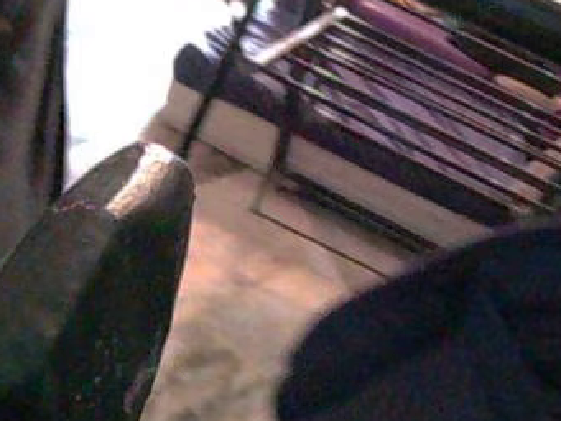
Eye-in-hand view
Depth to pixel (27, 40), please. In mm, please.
About 280 mm.
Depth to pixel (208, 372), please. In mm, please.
About 1069 mm.
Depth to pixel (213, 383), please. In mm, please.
About 1054 mm.
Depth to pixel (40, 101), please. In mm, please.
About 307 mm.
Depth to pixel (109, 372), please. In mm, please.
About 76 mm.
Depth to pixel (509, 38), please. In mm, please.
About 212 mm.
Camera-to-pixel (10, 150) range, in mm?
About 289 mm.
